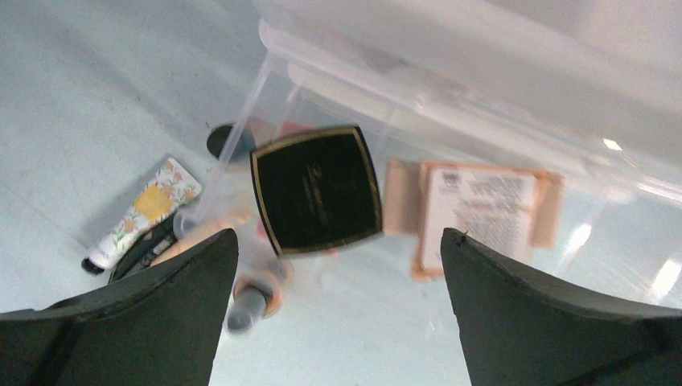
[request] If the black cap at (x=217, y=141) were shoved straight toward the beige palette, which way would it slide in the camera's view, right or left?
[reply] right
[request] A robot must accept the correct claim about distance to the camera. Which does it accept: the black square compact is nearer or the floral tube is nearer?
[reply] the black square compact is nearer
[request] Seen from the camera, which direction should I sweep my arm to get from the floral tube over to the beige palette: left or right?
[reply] right
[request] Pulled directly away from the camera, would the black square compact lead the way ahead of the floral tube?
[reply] no
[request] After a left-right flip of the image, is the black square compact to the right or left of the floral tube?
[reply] left
